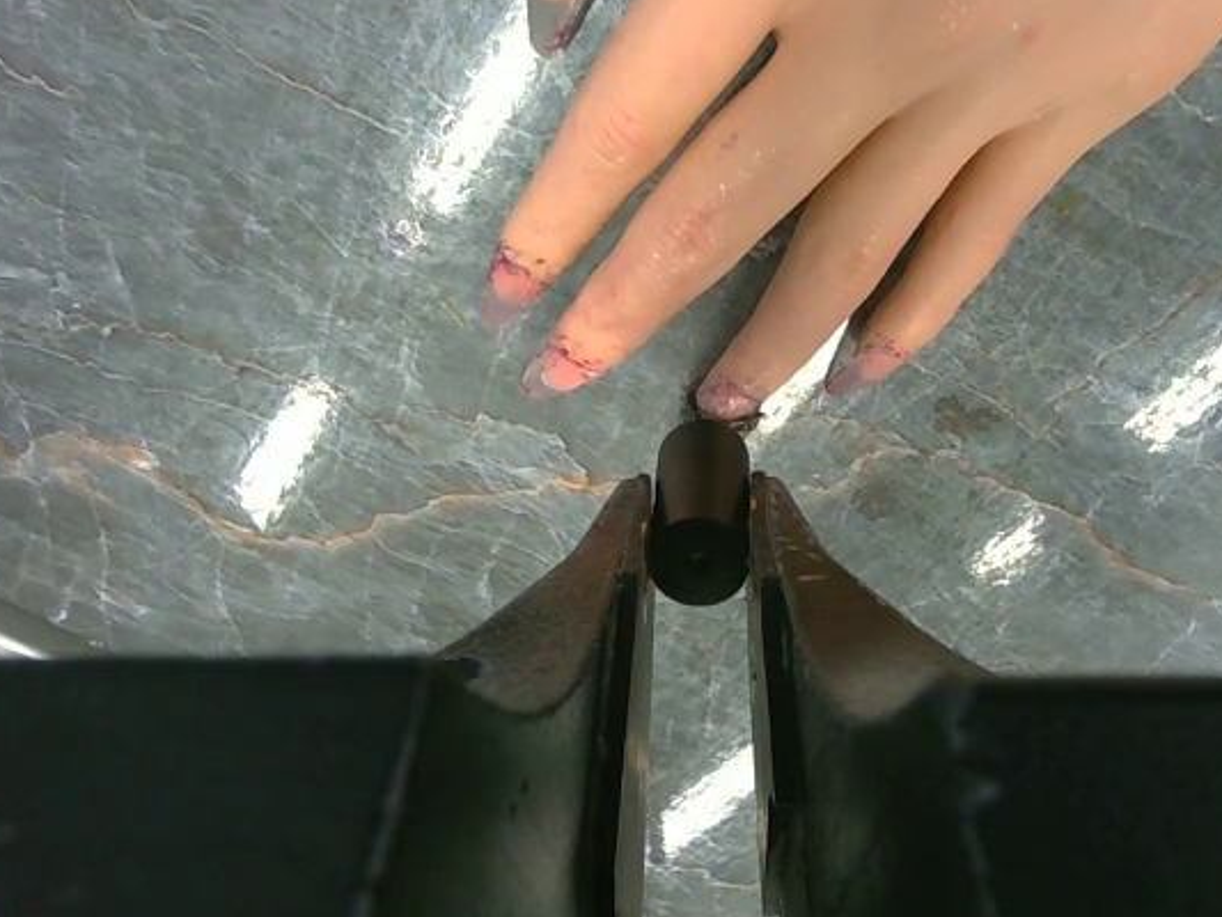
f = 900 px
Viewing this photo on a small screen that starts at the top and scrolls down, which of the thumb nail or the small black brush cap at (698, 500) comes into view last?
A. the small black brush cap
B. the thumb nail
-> A. the small black brush cap
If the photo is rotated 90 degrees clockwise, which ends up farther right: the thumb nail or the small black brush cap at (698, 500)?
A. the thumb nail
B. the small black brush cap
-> A. the thumb nail
